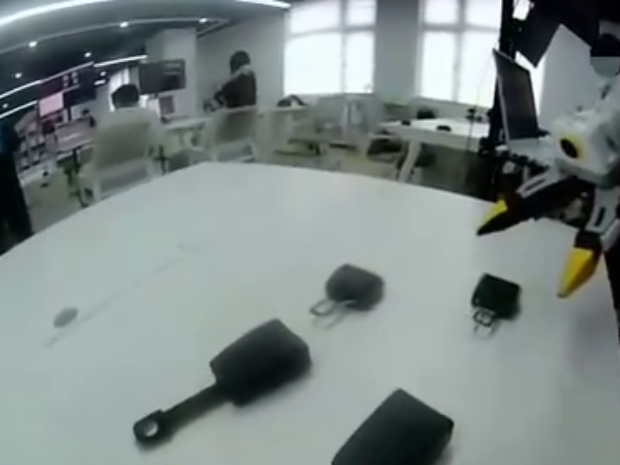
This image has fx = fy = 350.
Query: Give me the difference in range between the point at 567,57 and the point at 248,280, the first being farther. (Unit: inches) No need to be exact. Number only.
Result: 73
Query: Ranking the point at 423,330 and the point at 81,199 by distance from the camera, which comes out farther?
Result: point at 81,199
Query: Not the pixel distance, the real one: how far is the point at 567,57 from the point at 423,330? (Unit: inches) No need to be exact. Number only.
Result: 133
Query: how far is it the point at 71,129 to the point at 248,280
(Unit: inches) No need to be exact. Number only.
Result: 131
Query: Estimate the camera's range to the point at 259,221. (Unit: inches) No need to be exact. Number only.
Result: 24
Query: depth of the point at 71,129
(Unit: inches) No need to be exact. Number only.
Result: 106
